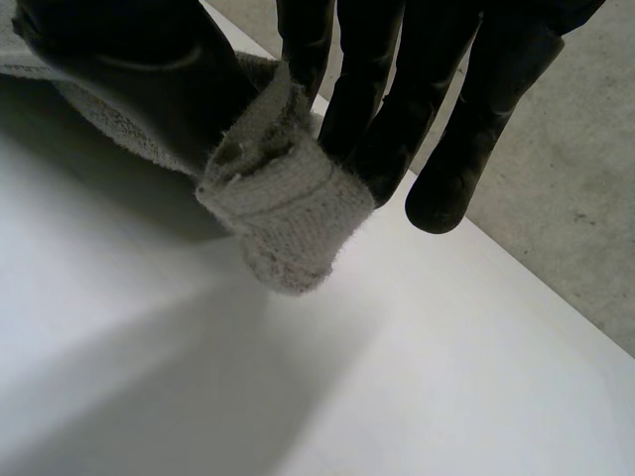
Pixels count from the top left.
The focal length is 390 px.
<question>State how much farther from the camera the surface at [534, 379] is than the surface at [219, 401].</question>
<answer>16.9 centimetres</answer>
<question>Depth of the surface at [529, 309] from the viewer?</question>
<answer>46.7 centimetres</answer>
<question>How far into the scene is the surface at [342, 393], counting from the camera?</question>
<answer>20.6 centimetres</answer>
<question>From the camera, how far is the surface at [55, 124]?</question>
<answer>23.0 centimetres</answer>
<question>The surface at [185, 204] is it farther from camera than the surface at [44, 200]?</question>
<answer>yes</answer>
